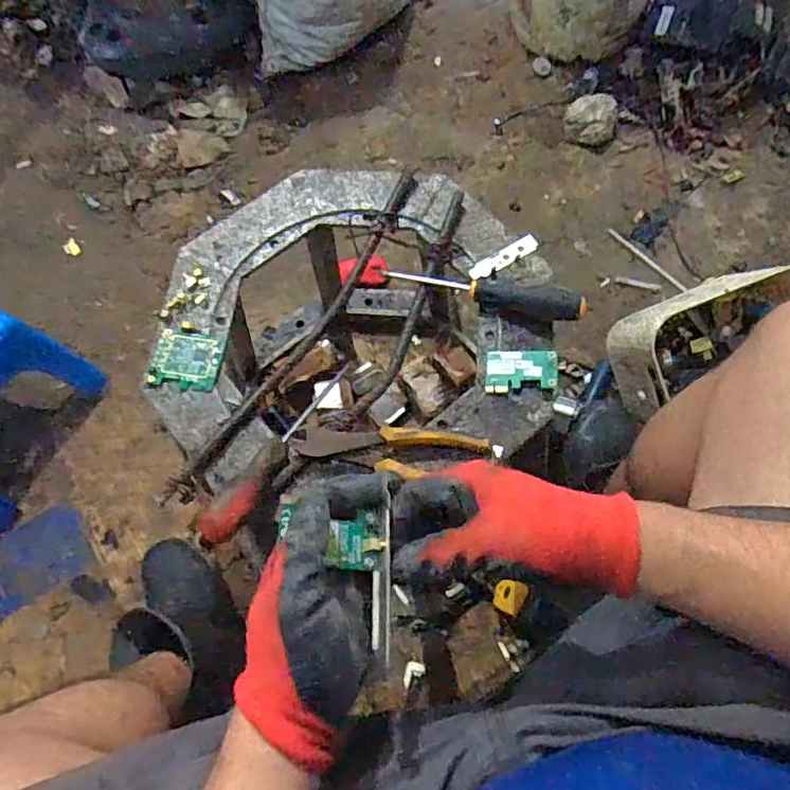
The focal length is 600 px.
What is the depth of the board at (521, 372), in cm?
56.0
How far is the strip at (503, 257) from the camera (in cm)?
61.5
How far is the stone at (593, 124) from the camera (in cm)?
109.2
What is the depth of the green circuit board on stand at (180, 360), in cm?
58.6
